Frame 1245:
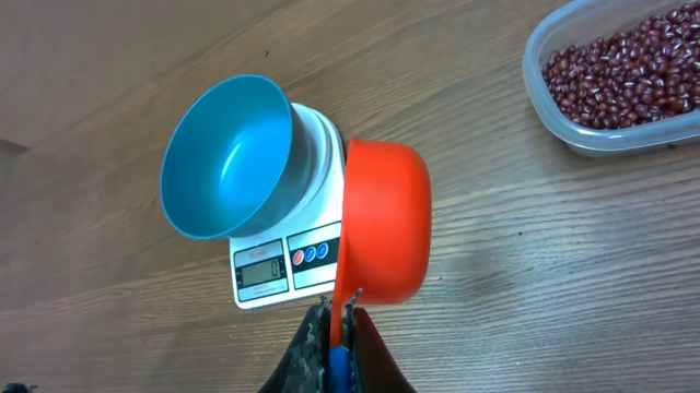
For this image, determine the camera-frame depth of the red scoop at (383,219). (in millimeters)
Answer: about 101 mm
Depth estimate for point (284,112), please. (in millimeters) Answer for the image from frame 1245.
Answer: about 371 mm
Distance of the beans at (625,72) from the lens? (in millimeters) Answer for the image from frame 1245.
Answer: about 252 mm
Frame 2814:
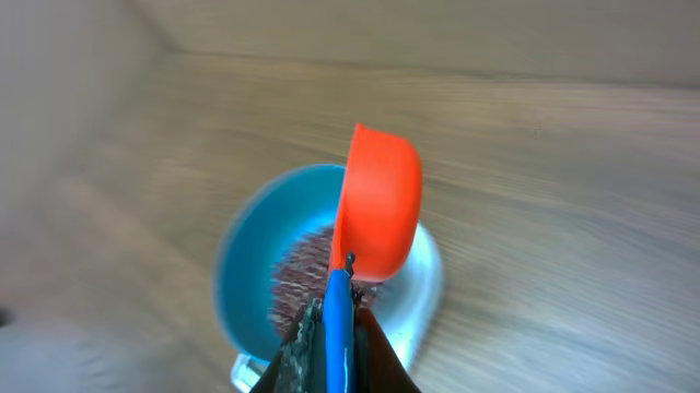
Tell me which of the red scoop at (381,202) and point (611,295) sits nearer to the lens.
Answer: the red scoop at (381,202)
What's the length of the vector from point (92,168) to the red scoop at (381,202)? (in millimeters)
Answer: about 852 mm
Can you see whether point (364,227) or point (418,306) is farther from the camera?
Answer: point (418,306)
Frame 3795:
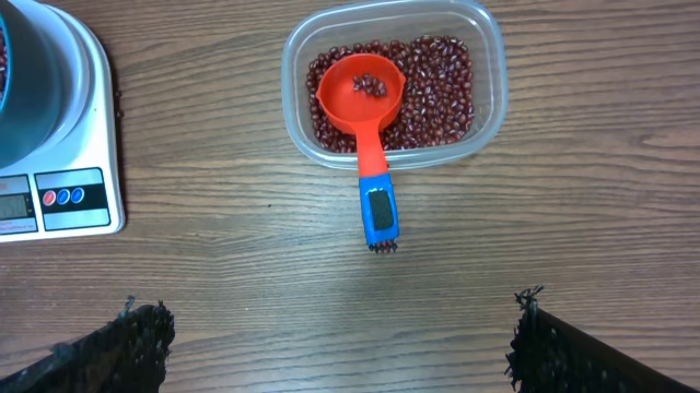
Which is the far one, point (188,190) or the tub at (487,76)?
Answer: point (188,190)
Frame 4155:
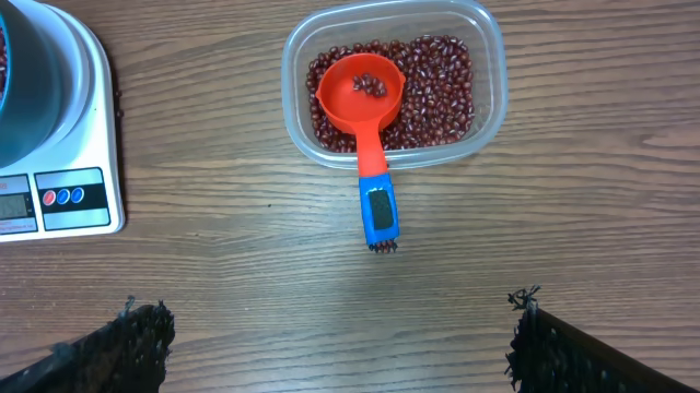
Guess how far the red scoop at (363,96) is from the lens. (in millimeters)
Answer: about 296 mm
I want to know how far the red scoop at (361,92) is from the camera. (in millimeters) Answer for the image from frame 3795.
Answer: about 297 mm
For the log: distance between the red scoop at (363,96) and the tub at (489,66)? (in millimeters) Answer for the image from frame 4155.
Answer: about 99 mm
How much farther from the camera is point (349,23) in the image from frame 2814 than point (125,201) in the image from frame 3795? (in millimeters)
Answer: 147 mm
